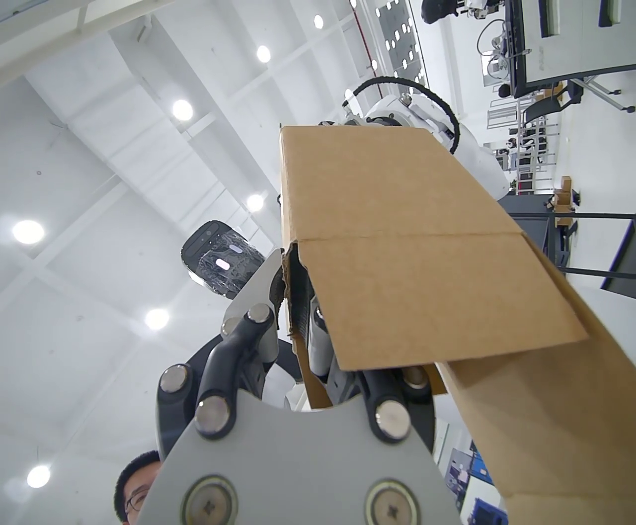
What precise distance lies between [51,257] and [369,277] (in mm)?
3460

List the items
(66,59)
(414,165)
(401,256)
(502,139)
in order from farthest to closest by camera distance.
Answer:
1. (502,139)
2. (66,59)
3. (414,165)
4. (401,256)

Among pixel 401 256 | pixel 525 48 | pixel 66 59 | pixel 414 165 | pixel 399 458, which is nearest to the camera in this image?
pixel 399 458

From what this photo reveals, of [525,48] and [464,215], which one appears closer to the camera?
[464,215]

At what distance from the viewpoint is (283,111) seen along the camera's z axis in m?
4.049

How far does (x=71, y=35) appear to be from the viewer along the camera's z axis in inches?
78.43

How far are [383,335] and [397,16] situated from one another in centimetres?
684.1

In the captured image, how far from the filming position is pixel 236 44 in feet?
11.615

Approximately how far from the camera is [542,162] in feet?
15.642

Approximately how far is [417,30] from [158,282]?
20.580 feet

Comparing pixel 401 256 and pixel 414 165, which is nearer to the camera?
pixel 401 256

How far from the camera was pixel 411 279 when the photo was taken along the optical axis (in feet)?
0.255

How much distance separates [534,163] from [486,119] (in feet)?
4.803

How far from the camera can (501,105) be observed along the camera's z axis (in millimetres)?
4611

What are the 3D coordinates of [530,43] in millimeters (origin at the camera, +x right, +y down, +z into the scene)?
(582, -553, 534)

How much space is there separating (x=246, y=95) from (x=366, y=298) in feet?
14.541

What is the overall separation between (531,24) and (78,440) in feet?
15.105

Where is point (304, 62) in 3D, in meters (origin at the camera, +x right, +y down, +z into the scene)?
(-0.058, -3.606, 4.302)

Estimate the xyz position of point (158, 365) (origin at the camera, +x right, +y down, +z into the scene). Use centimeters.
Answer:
(-188.6, 138.6, 298.1)

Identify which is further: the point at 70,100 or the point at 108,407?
the point at 108,407

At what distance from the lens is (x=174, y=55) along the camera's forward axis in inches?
121.87

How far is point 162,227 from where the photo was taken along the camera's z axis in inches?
115.91

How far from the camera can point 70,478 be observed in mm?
2435
